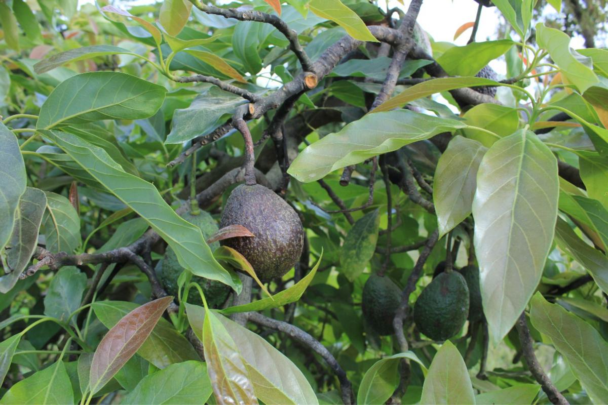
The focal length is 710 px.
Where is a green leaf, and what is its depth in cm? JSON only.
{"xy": [514, 224], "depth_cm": 56.6}
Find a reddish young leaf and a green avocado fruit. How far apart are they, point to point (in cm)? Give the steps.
Reddish young leaf: at (124, 341), depth ~ 63.4 cm
Green avocado fruit: at (175, 268), depth ~ 73.3 cm
Difference across the image ~ 6.3 cm
Depth difference = 73.3 - 63.4 = 9.9 cm
Straight-line distance = sqrt(difference across the image**2 + depth difference**2) = sqrt(6.3**2 + 9.9**2) = 11.7 cm
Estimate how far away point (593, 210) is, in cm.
68.6
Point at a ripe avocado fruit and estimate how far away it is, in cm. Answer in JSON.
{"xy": [265, 230], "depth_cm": 65.9}
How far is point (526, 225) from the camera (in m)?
0.56
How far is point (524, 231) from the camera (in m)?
0.56
